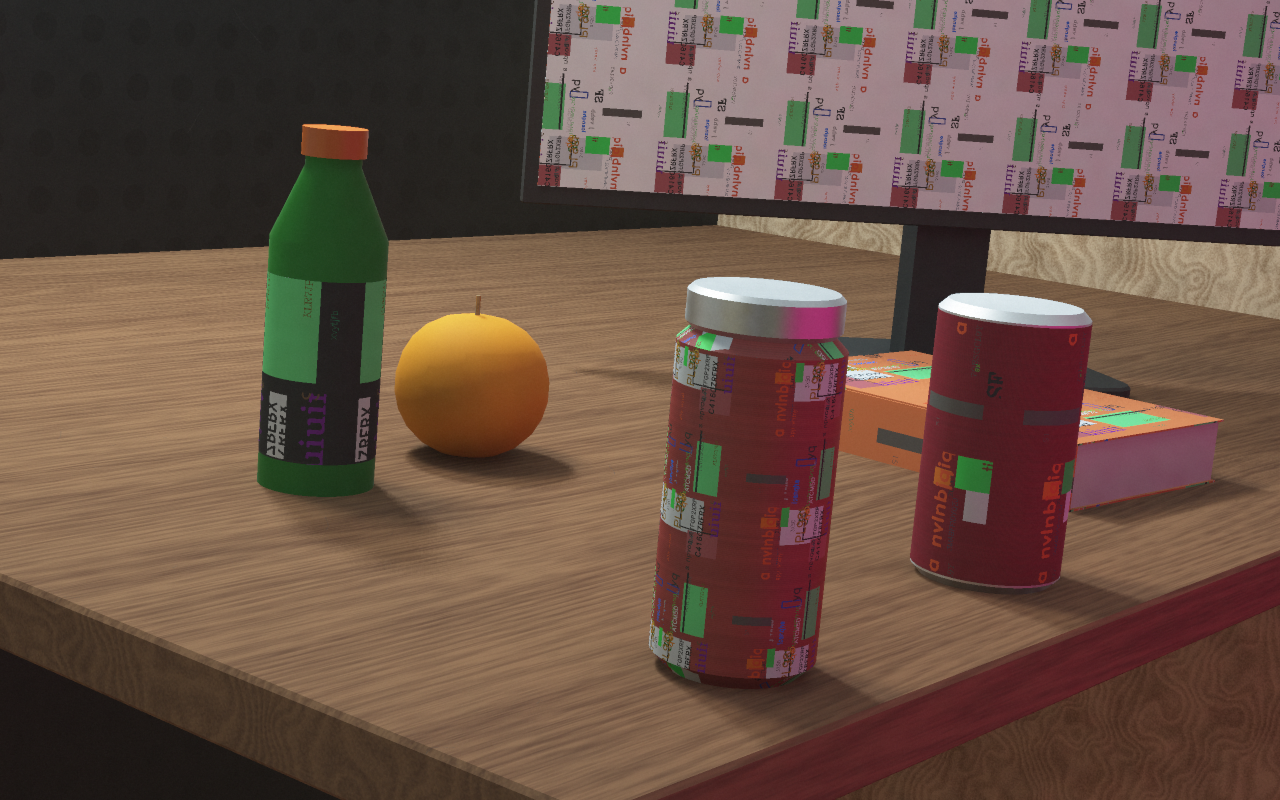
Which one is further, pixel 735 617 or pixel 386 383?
pixel 386 383

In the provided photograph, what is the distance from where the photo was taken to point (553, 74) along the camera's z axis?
4.298 ft

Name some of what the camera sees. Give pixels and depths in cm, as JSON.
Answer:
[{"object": "bottle", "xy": [324, 325], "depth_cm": 93.3}, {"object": "jar", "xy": [749, 481], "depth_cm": 71.1}]

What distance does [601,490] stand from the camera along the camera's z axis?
100.8 cm

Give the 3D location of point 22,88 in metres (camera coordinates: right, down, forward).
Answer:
(-0.471, -0.238, 1.570)

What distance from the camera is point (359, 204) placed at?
0.94m

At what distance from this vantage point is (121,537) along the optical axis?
85.4 centimetres

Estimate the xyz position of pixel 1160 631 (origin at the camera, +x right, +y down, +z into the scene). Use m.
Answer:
(0.229, 0.102, 0.906)

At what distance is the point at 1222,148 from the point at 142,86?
84.0 cm

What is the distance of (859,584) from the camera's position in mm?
880

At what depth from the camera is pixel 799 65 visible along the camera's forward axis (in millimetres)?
1353

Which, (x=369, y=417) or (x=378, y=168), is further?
(x=378, y=168)

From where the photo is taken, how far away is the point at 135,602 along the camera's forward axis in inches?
30.30

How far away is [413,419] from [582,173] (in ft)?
1.13

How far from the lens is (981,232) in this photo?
1.42 m

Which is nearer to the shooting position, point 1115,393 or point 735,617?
point 735,617

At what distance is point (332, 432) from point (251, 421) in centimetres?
16.4

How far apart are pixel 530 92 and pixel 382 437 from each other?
1.049ft
